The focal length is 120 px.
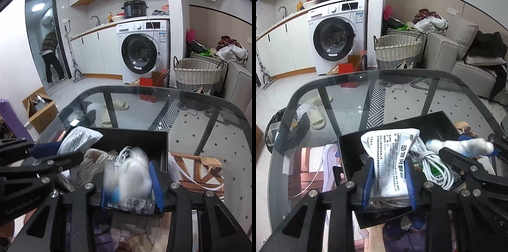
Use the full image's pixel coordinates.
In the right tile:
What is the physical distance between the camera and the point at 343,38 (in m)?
0.945

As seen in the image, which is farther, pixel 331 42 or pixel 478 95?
pixel 478 95

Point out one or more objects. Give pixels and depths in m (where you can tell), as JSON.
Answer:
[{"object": "coiled white cable", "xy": [432, 166]}, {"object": "white printed pouch", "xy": [390, 153], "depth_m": 0.115}, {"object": "washing machine", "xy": [335, 35], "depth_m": 0.950}, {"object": "glass table", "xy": [349, 91]}, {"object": "wicker basket", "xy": [397, 51], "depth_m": 0.841}, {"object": "grey sofa", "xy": [470, 61], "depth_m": 0.868}]

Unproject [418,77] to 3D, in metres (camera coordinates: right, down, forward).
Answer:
(0.143, -0.196, 0.453)

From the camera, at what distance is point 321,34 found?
0.872 m

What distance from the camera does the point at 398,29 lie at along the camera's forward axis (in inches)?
40.43

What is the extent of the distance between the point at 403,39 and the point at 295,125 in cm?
128.1

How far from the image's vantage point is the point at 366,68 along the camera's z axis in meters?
1.254

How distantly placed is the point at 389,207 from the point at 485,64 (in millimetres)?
1468

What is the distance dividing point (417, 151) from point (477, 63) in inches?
52.13

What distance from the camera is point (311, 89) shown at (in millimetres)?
396

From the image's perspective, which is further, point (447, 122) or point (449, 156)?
point (447, 122)

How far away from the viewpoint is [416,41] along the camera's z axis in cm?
103.9

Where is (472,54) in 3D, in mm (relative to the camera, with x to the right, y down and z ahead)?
(880, -723, 833)

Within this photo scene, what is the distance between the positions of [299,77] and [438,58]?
5.475ft

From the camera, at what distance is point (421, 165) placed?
15.9 cm

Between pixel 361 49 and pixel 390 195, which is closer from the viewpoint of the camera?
pixel 390 195

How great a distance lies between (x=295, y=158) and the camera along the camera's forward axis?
0.669 ft
